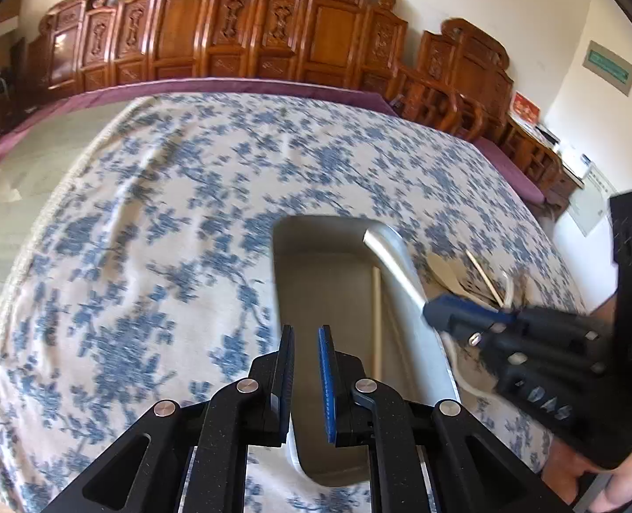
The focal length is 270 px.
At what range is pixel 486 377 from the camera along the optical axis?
0.751 ft

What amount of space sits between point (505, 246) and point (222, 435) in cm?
50.0

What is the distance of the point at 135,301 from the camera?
202 millimetres

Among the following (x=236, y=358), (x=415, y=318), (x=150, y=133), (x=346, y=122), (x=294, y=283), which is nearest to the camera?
(x=236, y=358)

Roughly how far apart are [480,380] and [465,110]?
0.98 meters

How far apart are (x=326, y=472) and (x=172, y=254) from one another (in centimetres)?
23.9

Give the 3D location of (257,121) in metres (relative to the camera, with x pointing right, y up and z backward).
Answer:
(-0.109, 0.257, -0.458)

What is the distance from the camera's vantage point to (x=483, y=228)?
1.331ft

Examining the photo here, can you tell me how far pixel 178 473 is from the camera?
4.7 cm

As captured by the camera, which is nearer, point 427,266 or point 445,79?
point 427,266

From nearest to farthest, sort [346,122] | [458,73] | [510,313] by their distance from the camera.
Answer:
[510,313]
[346,122]
[458,73]

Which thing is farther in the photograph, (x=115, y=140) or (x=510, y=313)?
(x=115, y=140)

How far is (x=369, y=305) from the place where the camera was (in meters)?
0.25

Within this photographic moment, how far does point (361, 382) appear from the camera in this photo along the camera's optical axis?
0.258 feet

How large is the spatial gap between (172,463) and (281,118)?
0.55 meters

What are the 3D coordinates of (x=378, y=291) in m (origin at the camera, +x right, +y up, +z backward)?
(0.062, -0.034, -0.262)

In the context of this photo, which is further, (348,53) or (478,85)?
(478,85)

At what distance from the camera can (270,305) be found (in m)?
0.23

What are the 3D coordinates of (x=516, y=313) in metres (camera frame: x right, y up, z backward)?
(0.122, -0.033, -0.129)

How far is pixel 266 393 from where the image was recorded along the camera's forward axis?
3.04 inches

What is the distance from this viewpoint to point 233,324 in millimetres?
214

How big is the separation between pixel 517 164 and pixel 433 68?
70.8cm

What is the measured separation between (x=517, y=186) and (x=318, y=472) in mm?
1254
